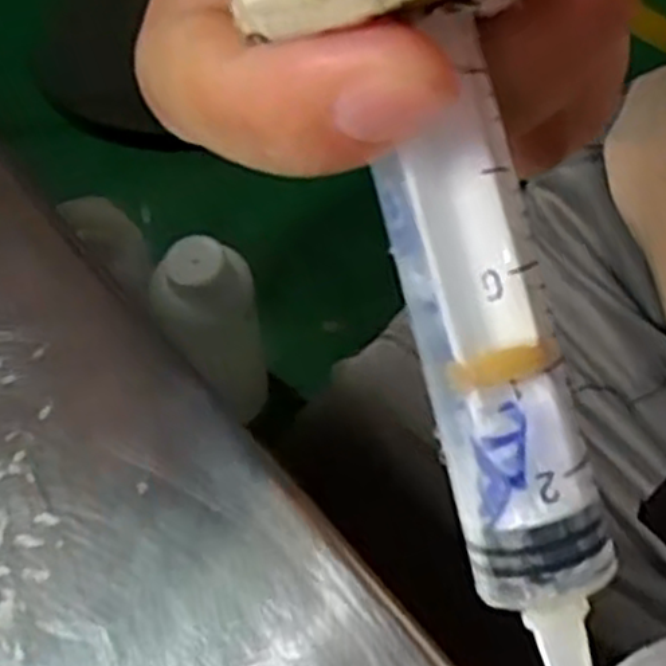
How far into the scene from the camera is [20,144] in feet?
3.887

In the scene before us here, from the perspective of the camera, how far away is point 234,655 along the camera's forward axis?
222 mm

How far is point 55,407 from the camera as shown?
0.796 ft

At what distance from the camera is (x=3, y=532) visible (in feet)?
0.753

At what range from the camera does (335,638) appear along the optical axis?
8.79 inches

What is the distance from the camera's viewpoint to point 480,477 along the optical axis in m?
0.114

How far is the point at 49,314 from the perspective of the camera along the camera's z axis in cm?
25.5

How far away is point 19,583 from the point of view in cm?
22.4
